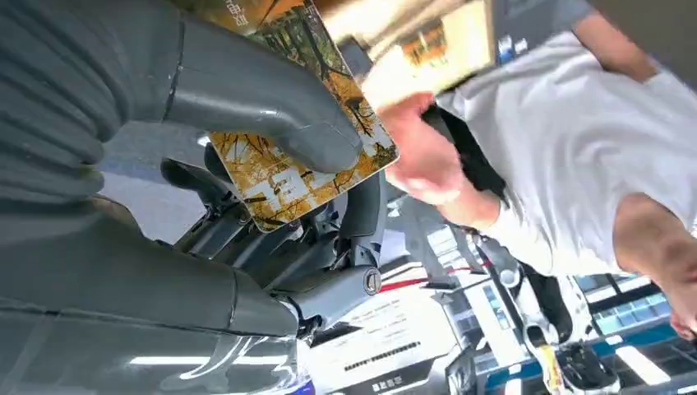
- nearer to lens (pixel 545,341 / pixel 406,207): pixel 545,341
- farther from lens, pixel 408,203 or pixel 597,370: pixel 408,203
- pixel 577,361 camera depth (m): 1.67
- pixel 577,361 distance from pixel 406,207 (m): 2.00
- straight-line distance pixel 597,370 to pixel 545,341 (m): 0.38
